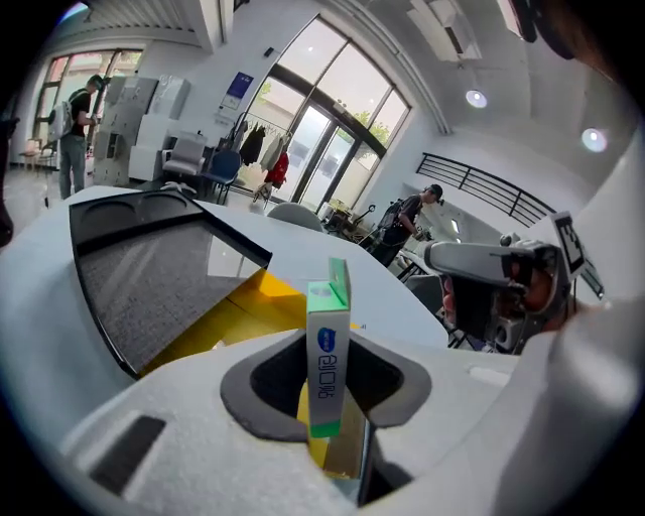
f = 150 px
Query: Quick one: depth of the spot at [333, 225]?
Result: around 3.96 metres
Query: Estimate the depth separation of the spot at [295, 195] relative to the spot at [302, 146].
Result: around 0.64 metres
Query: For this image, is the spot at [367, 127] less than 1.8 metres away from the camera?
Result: no
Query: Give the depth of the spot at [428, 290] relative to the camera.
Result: around 1.02 metres
